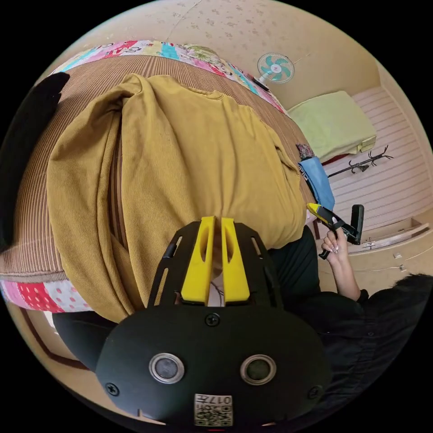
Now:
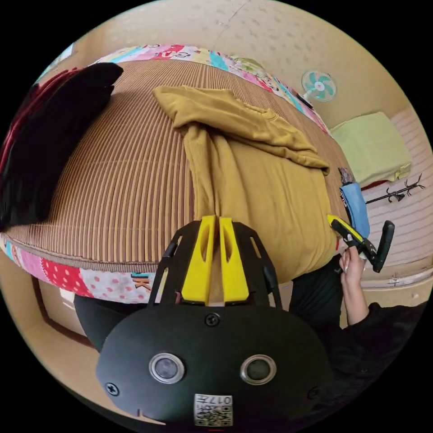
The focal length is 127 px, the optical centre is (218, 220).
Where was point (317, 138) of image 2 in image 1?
[272, 119]
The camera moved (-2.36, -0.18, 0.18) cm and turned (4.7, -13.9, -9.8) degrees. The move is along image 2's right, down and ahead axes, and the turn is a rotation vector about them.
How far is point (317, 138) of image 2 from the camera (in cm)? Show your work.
In image 1: (272, 119)
Lens distortion: too large to triangulate
Depth ≈ 44.5 cm
